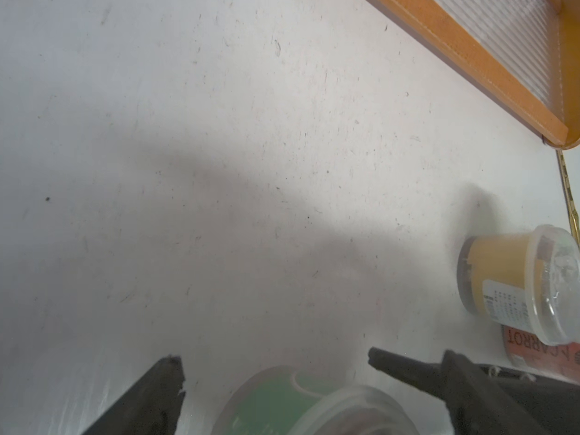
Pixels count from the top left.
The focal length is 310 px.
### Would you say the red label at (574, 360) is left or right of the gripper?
right

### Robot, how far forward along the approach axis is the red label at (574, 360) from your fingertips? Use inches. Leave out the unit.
3.7

